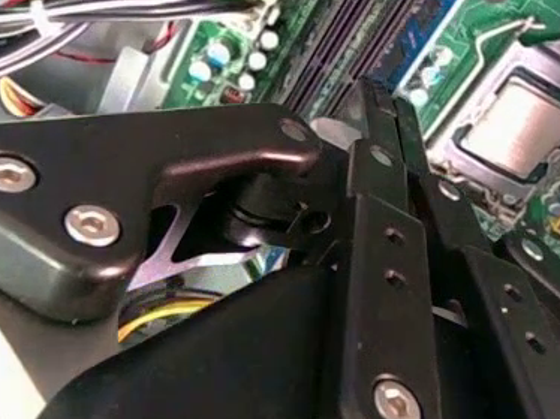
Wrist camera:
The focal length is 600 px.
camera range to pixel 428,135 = 8.5 in
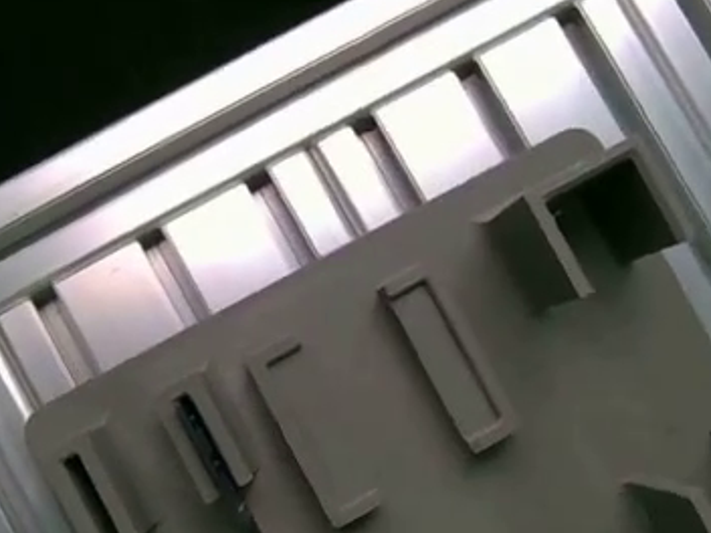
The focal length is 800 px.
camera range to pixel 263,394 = 9.3 in
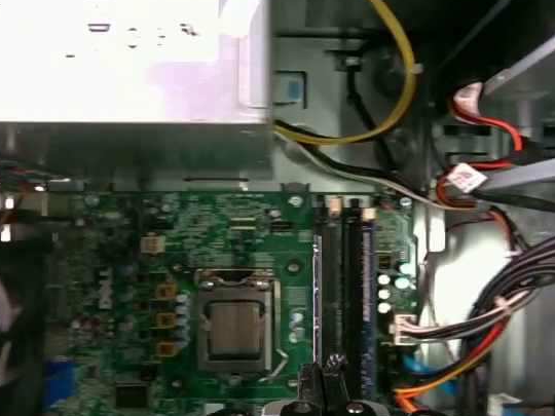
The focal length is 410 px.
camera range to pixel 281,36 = 11.2 in
